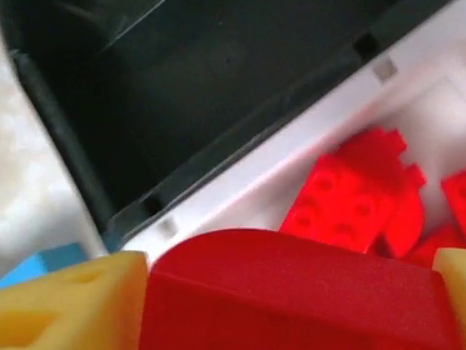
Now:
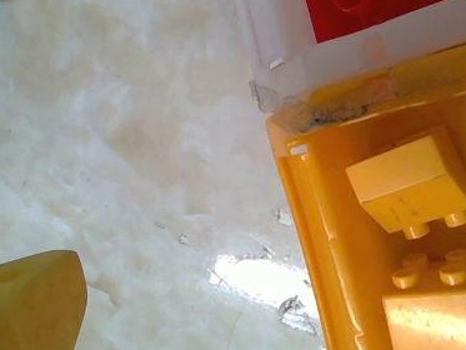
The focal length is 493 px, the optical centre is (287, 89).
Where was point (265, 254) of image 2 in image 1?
out of view
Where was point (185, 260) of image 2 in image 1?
out of view
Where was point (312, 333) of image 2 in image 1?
out of view
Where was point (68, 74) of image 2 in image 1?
out of view
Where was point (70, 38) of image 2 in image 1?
out of view
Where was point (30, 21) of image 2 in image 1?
out of view
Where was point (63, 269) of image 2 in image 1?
on the gripper
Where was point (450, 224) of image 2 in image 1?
out of view
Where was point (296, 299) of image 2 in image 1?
out of view
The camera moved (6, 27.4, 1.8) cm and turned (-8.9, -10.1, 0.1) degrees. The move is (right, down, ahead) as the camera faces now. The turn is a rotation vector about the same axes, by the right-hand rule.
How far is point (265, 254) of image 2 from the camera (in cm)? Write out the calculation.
Match in image 1: out of view, so can't triangulate
Depth by eye ~ 21.8 cm
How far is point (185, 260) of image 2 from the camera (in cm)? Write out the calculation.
Match in image 1: out of view, so can't triangulate
Depth by eye ~ 23.6 cm
